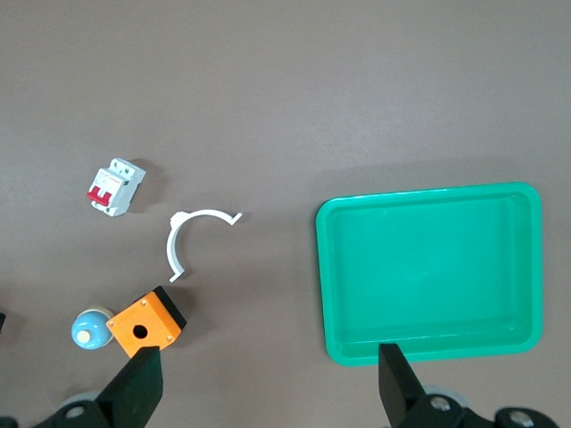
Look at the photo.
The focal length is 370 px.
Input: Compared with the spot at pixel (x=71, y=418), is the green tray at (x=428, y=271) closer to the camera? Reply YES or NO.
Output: NO.
